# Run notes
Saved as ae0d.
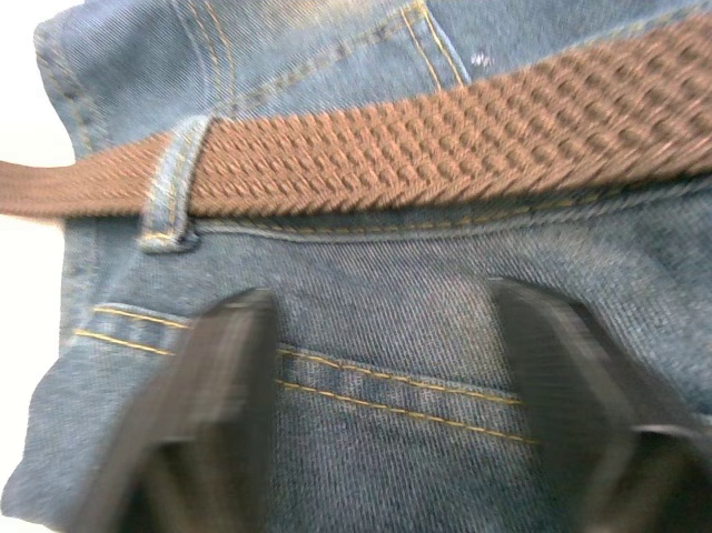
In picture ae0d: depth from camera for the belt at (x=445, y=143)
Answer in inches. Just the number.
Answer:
4
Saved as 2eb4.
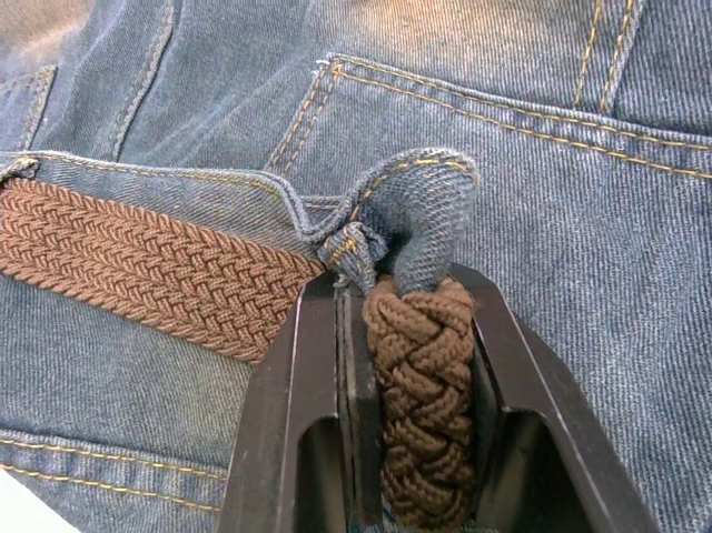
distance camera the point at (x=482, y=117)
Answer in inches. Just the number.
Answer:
5
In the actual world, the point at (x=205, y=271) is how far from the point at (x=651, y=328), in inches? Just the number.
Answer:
4
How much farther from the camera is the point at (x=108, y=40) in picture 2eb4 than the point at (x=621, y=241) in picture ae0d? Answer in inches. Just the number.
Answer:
4
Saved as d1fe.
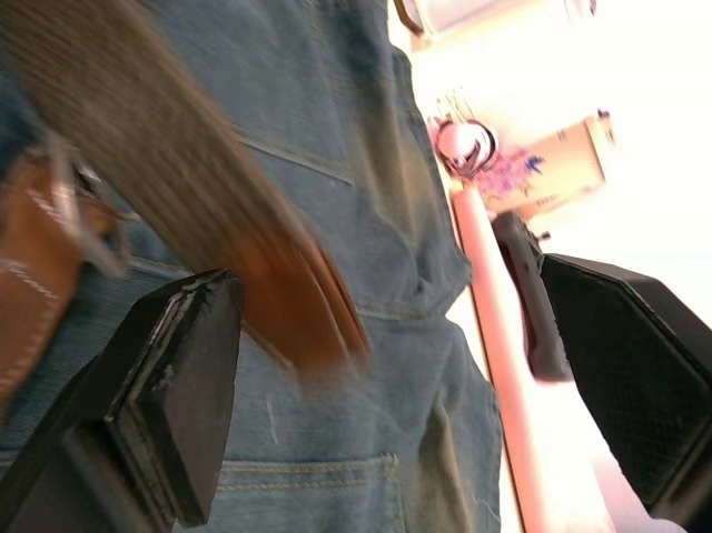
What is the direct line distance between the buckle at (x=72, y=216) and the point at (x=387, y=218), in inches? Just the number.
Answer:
9
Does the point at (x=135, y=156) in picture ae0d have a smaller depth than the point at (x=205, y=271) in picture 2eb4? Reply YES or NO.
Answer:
NO
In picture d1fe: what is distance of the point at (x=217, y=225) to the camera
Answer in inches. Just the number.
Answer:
4
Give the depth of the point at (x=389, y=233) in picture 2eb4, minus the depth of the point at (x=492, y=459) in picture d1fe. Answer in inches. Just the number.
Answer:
-11
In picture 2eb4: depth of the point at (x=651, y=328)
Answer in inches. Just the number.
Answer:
3
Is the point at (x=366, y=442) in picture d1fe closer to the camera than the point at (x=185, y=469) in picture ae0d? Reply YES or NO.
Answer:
NO
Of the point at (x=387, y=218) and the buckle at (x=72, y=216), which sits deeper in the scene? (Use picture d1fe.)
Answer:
point at (x=387, y=218)
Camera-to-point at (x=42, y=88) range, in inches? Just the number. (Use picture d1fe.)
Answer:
4
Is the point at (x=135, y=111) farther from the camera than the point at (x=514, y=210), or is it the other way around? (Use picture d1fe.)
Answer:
point at (x=514, y=210)
